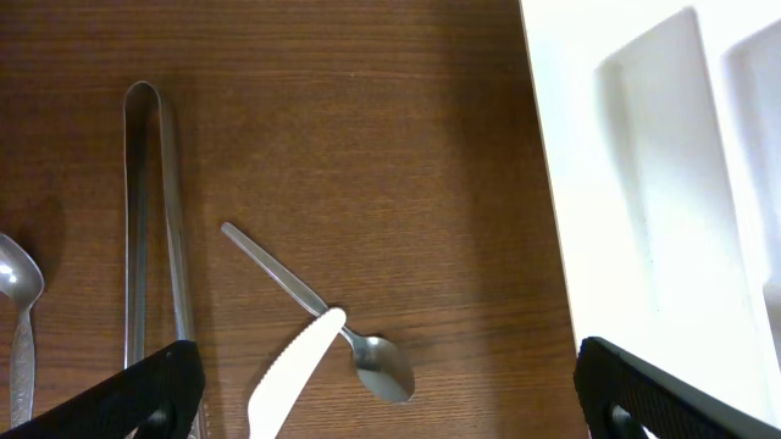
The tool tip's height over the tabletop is 5.2 inches.
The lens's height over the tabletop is 9.1 inches.
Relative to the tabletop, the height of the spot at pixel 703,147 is 1.7 inches.
